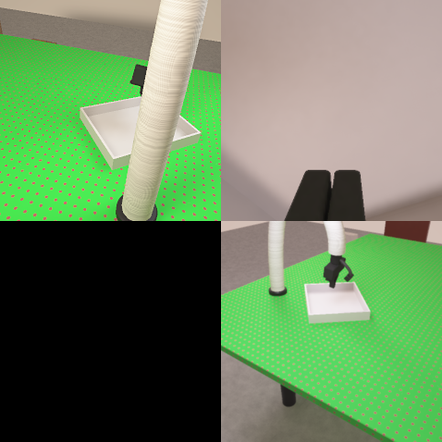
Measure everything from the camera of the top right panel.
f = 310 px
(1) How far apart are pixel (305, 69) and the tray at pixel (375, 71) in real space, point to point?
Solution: 3.8 centimetres.
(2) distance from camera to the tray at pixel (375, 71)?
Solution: 16.5 centimetres.
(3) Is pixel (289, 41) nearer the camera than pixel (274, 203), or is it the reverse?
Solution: Pixel (289, 41).
